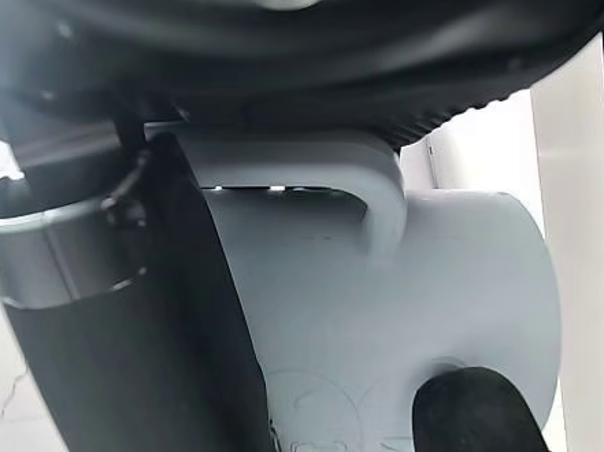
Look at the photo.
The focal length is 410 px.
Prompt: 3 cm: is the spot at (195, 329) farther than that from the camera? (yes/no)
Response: yes

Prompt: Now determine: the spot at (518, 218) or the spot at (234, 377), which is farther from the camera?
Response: the spot at (518, 218)

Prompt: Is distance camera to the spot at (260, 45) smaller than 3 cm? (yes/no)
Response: no

